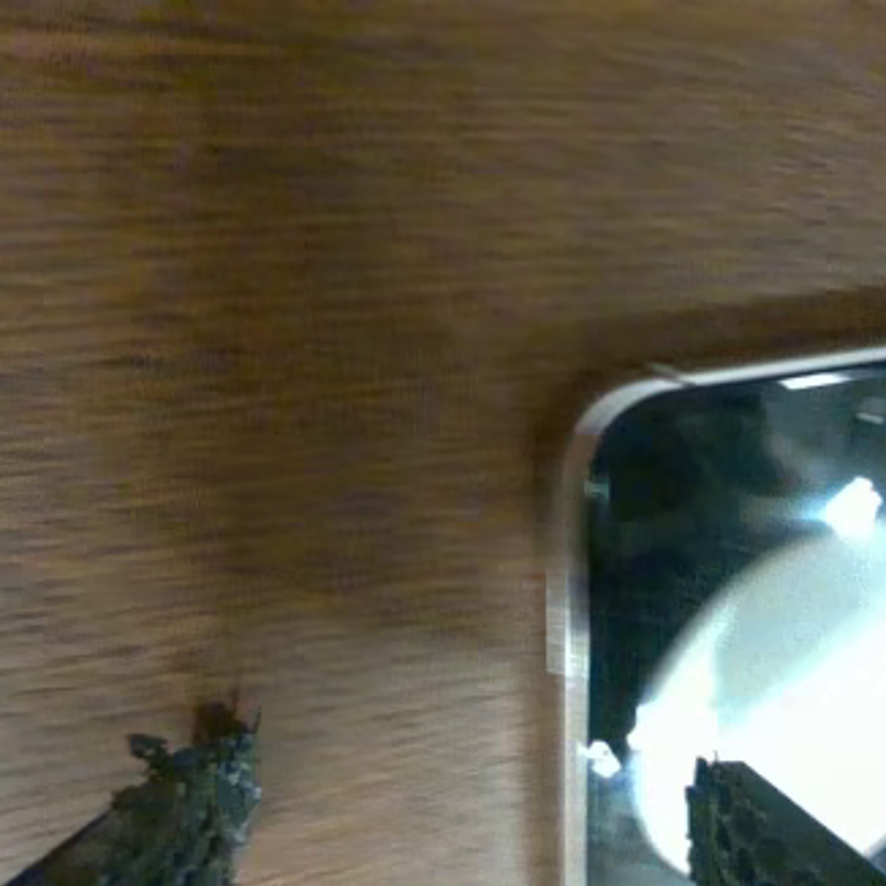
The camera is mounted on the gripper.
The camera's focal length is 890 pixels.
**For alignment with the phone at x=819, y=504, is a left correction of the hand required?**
no

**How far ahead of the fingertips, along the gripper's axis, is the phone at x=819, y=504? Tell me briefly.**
About 1.7 centimeters along the axis.

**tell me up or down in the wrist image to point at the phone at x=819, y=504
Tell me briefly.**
Camera frame says up.

